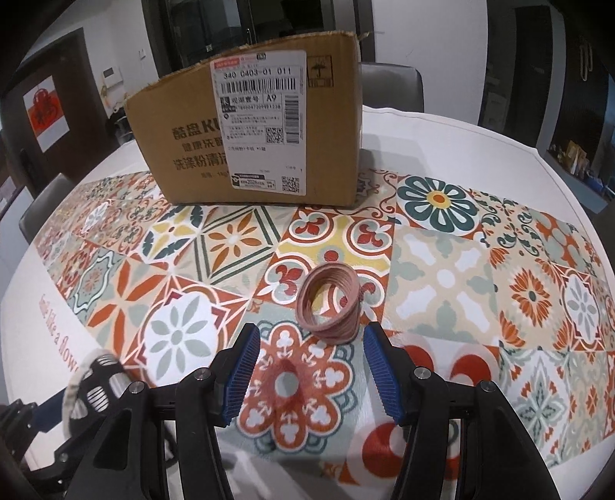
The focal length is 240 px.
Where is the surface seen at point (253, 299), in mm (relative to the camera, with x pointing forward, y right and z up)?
(164, -41, -24)

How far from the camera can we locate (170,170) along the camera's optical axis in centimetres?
20.6

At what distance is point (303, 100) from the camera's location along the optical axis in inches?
5.32

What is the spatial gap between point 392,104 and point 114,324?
1.985 feet

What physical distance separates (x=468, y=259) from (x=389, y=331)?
0.096 meters

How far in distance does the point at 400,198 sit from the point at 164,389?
23.5cm

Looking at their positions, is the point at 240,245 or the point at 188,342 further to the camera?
the point at 240,245

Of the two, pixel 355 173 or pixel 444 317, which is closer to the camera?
pixel 444 317

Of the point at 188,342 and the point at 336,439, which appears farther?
the point at 188,342

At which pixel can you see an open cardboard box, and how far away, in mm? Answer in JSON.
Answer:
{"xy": [250, 134], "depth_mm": 164}

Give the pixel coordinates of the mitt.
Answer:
[95, 380]

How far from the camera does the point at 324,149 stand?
0.165m

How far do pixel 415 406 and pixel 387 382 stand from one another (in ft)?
0.064

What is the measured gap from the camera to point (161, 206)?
0.865ft

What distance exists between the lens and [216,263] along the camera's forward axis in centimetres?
18.9

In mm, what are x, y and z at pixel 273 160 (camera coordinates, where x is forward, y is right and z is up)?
(182, -31, 86)

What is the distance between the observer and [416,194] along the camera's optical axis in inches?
8.63

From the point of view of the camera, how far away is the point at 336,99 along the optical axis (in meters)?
0.130

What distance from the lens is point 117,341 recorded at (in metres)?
0.148
